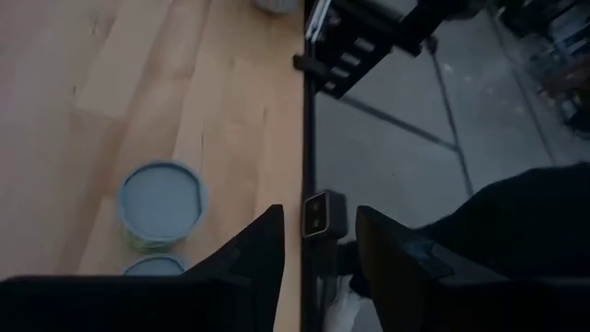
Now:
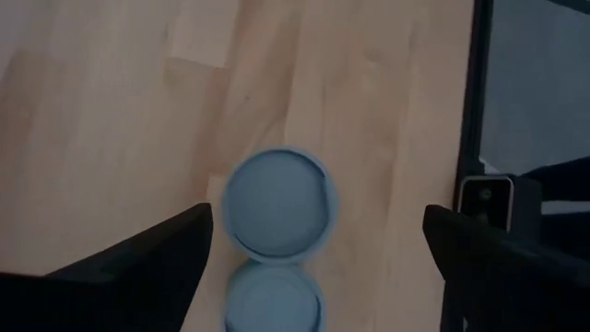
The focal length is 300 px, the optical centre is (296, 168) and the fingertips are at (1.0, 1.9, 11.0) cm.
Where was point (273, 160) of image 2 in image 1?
[160, 171]
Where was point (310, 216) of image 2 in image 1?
[188, 211]
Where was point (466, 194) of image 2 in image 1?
[306, 210]
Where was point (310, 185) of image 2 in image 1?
[188, 190]
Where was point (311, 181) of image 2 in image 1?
[189, 187]
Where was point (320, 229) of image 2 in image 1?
[195, 218]
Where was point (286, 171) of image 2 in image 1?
[170, 179]
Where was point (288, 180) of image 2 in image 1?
[171, 185]
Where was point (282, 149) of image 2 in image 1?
[166, 163]
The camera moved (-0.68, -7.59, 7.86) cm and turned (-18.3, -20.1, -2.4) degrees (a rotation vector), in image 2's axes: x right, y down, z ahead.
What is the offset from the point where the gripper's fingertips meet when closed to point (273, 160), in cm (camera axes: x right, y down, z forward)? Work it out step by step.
In image 1: (160, 171)
Lens distortion: small
With the camera's turn undone = (160, 171) rotated by (18.3, 20.1, 2.4) degrees = (273, 72)
Shift in y = 72 - 160 = -88 px
Pixels from centre = 72 - 168 = -96 px
Depth = (focal length * move down - pixels from centre * move ahead) / shift = (300 * (-7.59) - (-96) * 7.86) / (-88) = (-2277 - (-754.56)) / (-88) = -1522.44 / (-88) = 17.3 cm
Right of the camera = (x - centre x) * depth / focal length = (273 - 296) * 17.3 / 300 = -1.3 cm
Down from the camera = (y - centre y) * depth / focal length = (160 - 168) * 17.3 / 300 = -0.5 cm
Offset = (right, down, depth) - fingertips = (-1.3, -0.5, 17.3) - (1.0, 1.9, 11.0) = (-2.3, -2.4, 6.3) cm
Between the fingers? no
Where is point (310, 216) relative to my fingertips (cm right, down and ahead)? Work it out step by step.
In image 1: (188, 211)
Lens distortion: small
With the camera's turn undone = (188, 211) rotated by (18.3, 20.1, 2.4) degrees = (298, 111)
Shift in y = 111 - 216 = -105 px
Pixels from centre = 111 - 168 = -57 px
Depth = (focal length * move down - pixels from centre * move ahead) / shift = (300 * (-7.59) - (-57) * 7.86) / (-105) = (-2277 - (-448.02)) / (-105) = -1828.98 / (-105) = 17.4 cm
Right of the camera = (x - centre x) * depth / focal length = (310 - 296) * 17.4 / 300 = 0.8 cm
Down from the camera = (y - centre y) * depth / focal length = (216 - 168) * 17.4 / 300 = 2.8 cm
Offset = (right, down, depth) - fingertips = (0.8, 2.8, 17.4) - (1.0, 1.9, 11.0) = (-0.2, 0.9, 6.4) cm
Between the fingers? no
